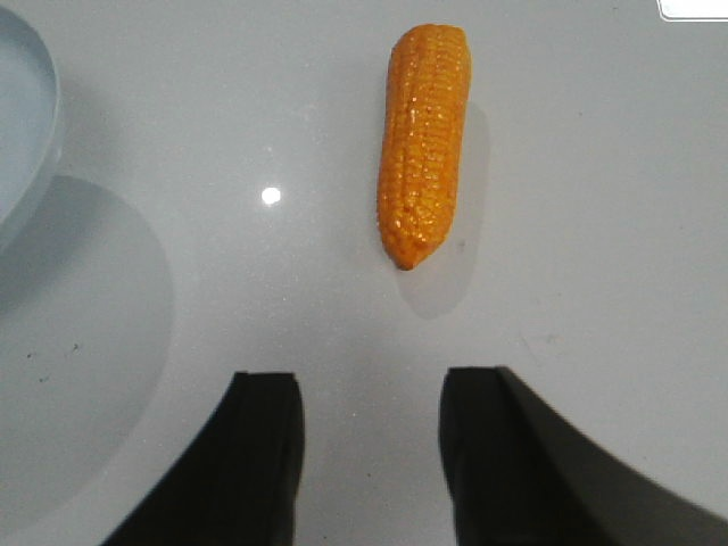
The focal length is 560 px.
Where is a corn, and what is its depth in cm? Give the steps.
Position in the image: (422, 141)
Endpoints: (382, 143), (460, 151)
Apparent size = √((460 - 382)² + (151 - 143)²) = 78 px
True size ≈ 3.8 cm
Distance from the camera = focal length × true size / apparent size = 560 × 3.8 / 78 = 27.3 cm
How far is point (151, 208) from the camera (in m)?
0.309
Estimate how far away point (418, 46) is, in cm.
28.8
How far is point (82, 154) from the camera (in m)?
0.328
